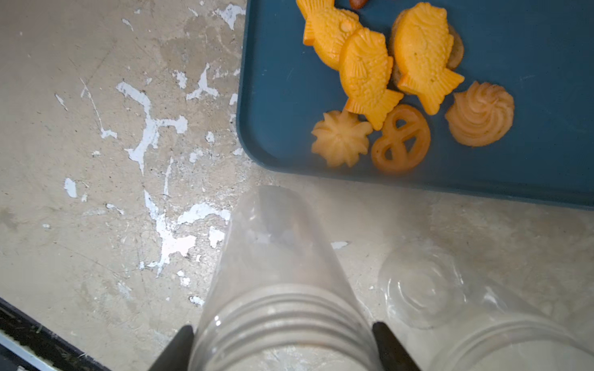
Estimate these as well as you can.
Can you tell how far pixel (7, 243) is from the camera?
about 23.7 centimetres

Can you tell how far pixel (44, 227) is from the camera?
about 23.4 centimetres

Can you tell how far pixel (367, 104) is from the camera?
about 19.0 centimetres

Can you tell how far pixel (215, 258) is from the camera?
about 22.4 centimetres

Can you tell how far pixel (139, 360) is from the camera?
about 23.3 centimetres

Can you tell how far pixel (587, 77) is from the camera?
about 19.8 centimetres

